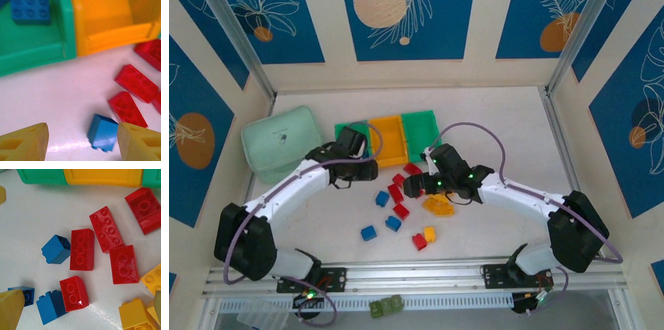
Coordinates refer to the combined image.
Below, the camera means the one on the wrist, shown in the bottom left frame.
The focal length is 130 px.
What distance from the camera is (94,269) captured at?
211 millimetres

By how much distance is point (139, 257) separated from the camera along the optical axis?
180mm

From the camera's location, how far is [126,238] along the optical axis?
19.2 centimetres

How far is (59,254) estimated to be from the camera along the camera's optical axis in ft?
0.708

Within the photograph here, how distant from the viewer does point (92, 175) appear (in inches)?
7.56

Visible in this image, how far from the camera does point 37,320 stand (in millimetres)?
256

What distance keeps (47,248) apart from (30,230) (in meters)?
0.101

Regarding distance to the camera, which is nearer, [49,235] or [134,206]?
[134,206]

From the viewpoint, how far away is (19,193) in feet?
1.112

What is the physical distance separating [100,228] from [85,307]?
117 millimetres

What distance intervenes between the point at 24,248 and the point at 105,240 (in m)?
0.197

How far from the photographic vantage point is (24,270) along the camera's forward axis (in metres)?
0.292

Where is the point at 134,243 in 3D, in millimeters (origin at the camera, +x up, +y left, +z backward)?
(9, -78, -185)

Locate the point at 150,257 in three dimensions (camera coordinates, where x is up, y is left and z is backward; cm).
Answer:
(-1.1, -9.4, -17.3)

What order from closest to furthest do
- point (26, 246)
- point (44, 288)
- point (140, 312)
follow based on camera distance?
point (140, 312)
point (44, 288)
point (26, 246)

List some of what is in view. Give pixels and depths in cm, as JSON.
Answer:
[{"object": "rounded red brick", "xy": [75, 293], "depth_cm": 19.8}, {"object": "yellow brick", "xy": [134, 315], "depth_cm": 15.2}]

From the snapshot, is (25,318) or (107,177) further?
(25,318)

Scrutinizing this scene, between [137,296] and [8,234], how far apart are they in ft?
1.048
